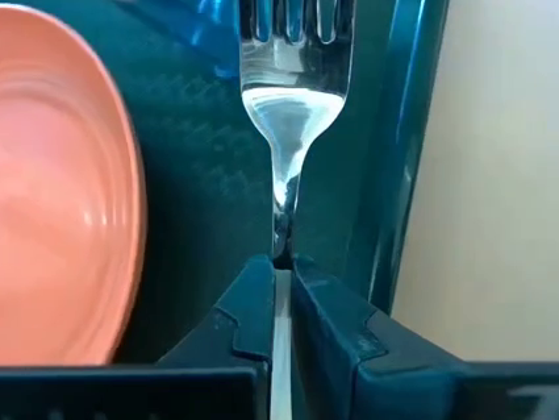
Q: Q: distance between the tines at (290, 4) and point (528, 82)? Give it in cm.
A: 13.1 cm
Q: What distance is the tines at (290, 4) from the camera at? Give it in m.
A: 0.105 m
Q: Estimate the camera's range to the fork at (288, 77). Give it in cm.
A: 10.7 cm
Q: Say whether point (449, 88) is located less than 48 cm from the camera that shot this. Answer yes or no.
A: Yes
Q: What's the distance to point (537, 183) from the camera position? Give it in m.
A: 0.181 m
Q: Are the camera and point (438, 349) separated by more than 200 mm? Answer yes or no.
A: No
